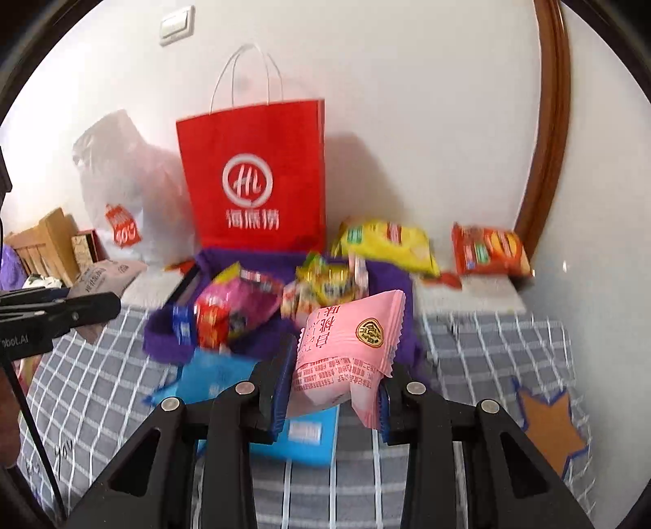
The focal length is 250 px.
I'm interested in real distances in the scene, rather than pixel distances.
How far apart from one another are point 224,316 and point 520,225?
632mm

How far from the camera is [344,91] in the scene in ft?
1.178

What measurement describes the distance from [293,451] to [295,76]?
20.90 inches

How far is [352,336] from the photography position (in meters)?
0.093

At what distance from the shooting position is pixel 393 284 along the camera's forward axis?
359 millimetres

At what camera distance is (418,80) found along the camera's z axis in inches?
13.03

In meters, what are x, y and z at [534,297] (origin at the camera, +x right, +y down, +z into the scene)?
(0.484, 0.048, 0.450)

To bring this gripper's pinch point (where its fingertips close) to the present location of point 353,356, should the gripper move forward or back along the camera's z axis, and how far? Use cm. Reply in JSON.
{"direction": "back", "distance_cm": 4.3}

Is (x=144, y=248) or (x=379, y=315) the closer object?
(x=379, y=315)

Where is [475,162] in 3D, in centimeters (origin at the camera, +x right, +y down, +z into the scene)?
(29.9, -23.5, 41.5)

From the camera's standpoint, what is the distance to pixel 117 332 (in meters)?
0.284

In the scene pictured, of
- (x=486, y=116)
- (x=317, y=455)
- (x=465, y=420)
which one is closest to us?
(x=465, y=420)

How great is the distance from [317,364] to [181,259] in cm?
45.3

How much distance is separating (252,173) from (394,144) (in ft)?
0.876

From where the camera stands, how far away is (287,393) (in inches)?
3.37

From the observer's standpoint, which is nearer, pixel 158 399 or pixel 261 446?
pixel 261 446

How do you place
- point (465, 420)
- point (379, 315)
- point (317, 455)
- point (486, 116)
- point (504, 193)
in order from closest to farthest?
1. point (465, 420)
2. point (379, 315)
3. point (317, 455)
4. point (486, 116)
5. point (504, 193)

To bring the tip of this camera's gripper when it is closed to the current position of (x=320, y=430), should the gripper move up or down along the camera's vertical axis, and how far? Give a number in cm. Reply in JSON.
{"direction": "down", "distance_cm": 8.6}

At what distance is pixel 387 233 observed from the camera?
436 millimetres

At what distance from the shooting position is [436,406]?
2.69 inches

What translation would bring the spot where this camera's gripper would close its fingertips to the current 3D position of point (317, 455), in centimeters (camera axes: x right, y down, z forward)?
(-1.1, 10.1, 2.9)

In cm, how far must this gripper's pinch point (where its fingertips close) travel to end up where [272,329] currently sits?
20.5

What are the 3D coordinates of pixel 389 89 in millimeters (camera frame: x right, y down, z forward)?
(107, -338, 349)

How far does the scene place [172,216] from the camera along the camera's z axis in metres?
0.382

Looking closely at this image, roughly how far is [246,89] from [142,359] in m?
0.487

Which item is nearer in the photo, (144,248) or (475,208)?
(144,248)

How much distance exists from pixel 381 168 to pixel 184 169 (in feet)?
1.168
